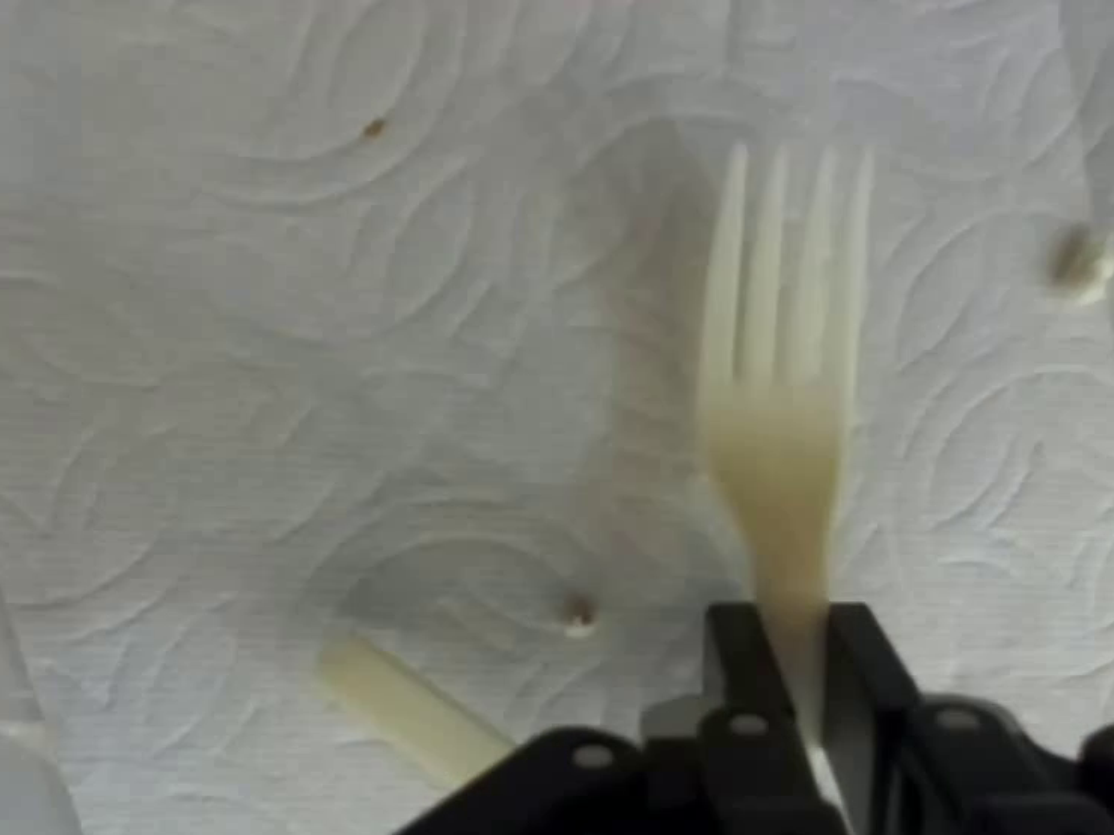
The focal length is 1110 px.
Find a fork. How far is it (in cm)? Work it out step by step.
Pixel: (778, 333)
Edges: (698, 431), (844, 446)
Span in the image = sqrt((844 - 698)**2 + (446 - 431)**2) = 147 px
Actual span ~ 2.3 cm
Distance = focal length * actual span / span in the image = 1110 * 2.3 / 147 = 17.4 cm
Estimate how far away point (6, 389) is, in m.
0.16
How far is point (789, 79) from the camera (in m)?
0.17
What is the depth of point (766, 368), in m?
0.17
